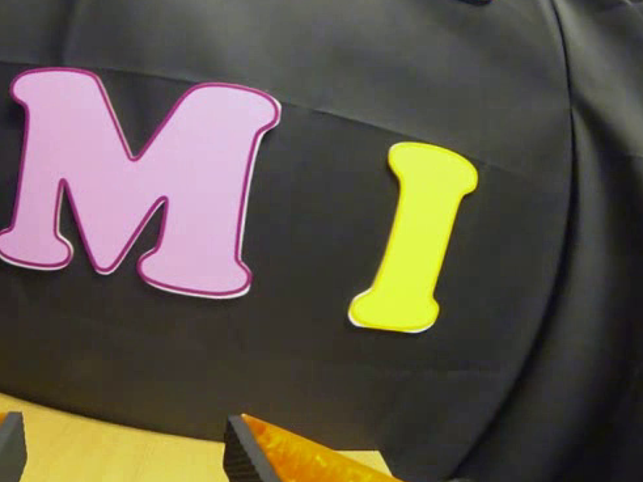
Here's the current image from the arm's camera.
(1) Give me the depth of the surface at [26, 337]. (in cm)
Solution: roughly 48.7 cm
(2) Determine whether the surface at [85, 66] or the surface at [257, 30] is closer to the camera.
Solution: the surface at [85, 66]
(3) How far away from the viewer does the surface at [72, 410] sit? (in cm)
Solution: roughly 55.0 cm
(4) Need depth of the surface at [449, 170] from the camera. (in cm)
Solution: roughly 61.0 cm
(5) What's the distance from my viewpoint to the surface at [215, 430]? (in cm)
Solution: roughly 61.3 cm
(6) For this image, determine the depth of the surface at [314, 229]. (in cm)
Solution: roughly 56.2 cm
